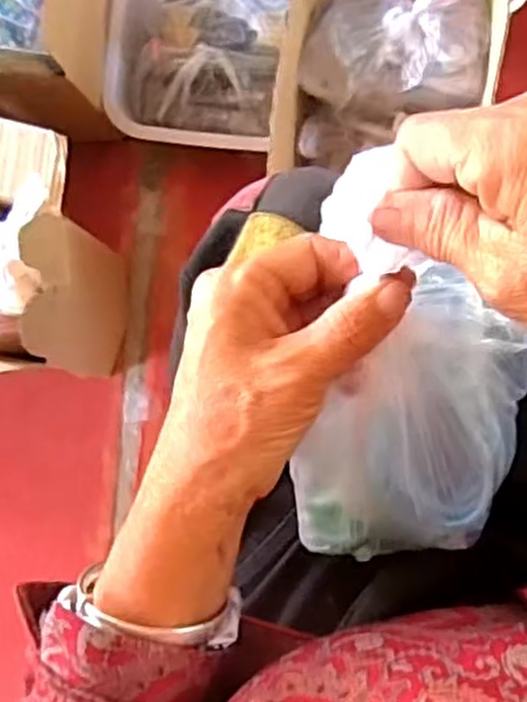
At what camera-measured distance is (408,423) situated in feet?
0.979

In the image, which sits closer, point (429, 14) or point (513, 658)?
point (513, 658)

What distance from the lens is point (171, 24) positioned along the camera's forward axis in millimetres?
804

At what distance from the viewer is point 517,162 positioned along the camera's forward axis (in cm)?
21.7

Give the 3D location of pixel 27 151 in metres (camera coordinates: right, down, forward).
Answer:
(-0.204, -0.171, 0.695)

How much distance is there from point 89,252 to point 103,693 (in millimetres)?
517

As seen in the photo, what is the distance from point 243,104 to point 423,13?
0.652 feet

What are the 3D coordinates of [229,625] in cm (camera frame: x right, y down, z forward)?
(-1.4, 11.4, 30.9)

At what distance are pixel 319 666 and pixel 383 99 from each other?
521 mm

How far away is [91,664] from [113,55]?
27.20 inches

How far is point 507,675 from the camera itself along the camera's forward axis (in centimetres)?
23.5

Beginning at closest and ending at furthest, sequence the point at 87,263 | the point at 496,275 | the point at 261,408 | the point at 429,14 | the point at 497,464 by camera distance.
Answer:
the point at 496,275
the point at 261,408
the point at 497,464
the point at 429,14
the point at 87,263

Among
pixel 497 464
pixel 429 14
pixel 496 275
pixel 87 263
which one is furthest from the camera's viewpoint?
pixel 87 263

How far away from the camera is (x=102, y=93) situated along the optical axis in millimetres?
811

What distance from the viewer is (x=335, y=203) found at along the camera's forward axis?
273 mm

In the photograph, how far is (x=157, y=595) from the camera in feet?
0.923

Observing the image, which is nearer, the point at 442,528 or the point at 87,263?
the point at 442,528

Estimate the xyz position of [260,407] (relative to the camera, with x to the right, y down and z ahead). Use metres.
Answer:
(-0.001, 0.020, 0.267)

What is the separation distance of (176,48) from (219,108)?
0.081 m

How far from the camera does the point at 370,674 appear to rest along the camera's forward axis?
0.246 meters

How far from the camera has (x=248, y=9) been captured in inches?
30.21

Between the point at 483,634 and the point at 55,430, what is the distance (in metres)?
0.660

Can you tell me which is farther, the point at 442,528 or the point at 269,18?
the point at 269,18
